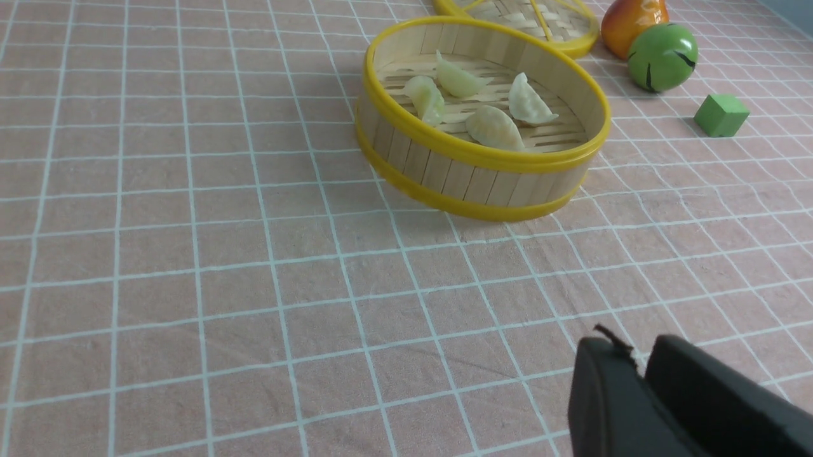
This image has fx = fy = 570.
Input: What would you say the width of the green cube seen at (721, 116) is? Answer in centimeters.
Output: 5.1 centimeters.
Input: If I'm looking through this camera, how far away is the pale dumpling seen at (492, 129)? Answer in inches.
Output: 19.5 inches.
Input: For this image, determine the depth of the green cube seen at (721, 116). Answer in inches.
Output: 25.8 inches.
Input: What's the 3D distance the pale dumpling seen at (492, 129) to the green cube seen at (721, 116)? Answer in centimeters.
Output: 32.6 centimeters.
